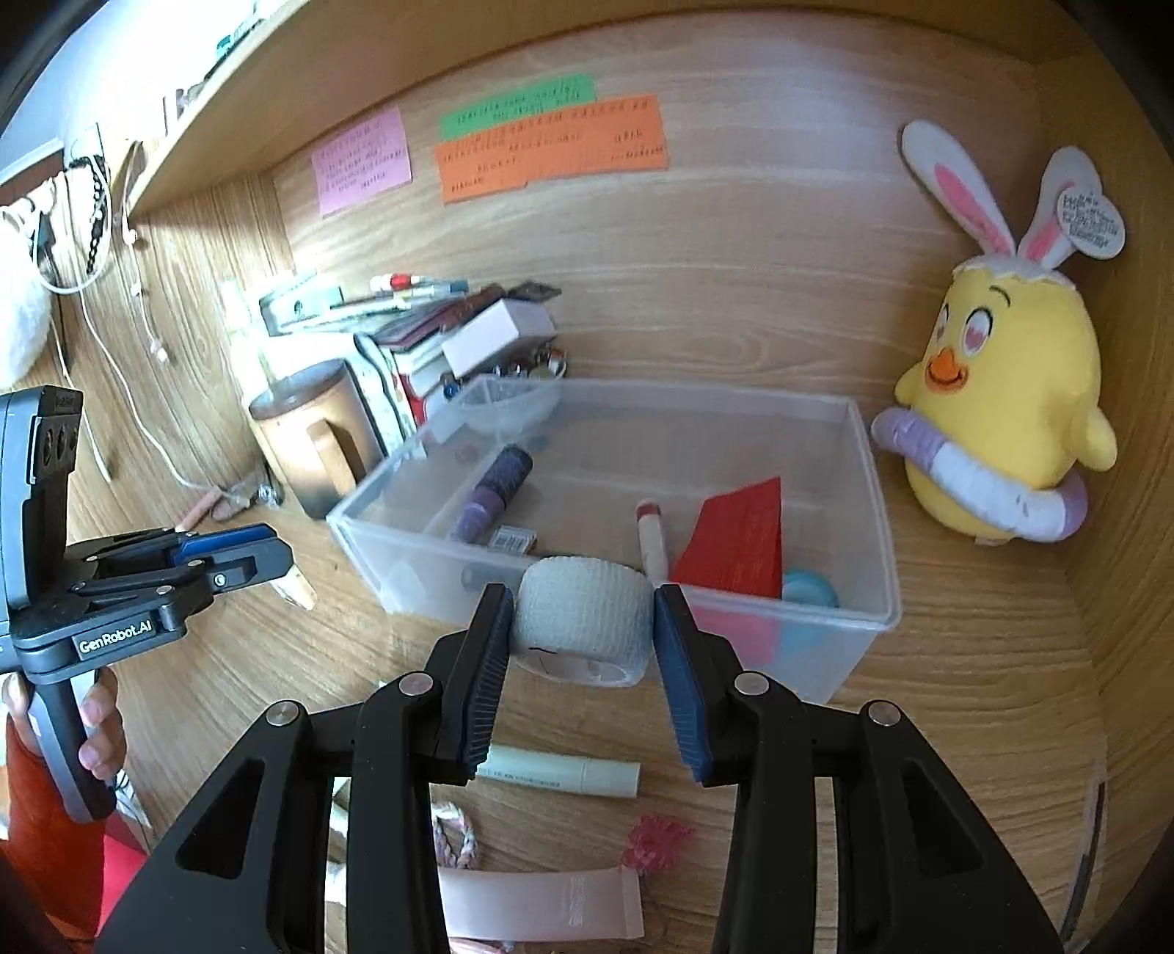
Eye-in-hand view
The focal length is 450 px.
From what you can see, is the white bandage roll seen at (585, 614) too wide to fit between fingers opened to 6 cm?
A) No
B) Yes
A
Compared with the purple tube seen at (511, 468), is the pale tube seen at (540, 770) closer to the camera or farther from it?
A) farther
B) closer
B
The white bandage roll seen at (585, 614) stays put; to reach it, must the purple tube seen at (511, 468) move farther from the camera or closer to it?
A) closer
B) farther
A
Using the pale tube seen at (540, 770) as the anchor, which vertical direction in the image is the white bandage roll seen at (585, 614)? Select up or down.
A) down
B) up
B
